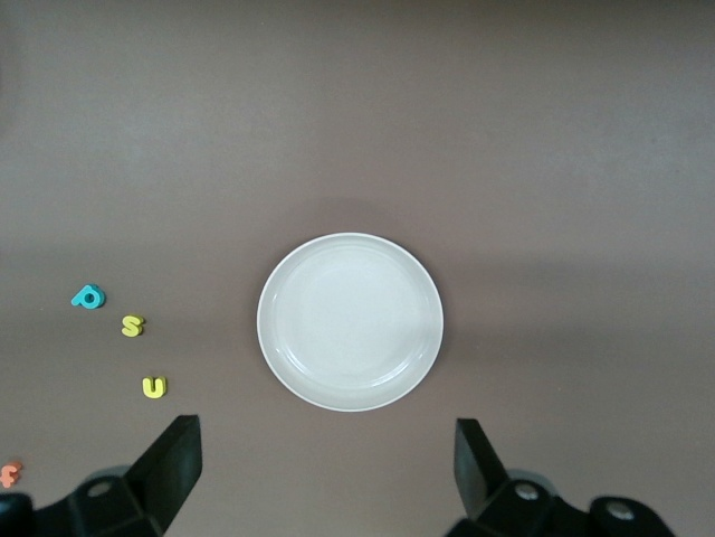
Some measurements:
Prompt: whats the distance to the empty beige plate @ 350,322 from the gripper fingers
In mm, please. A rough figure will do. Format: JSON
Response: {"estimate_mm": 320}

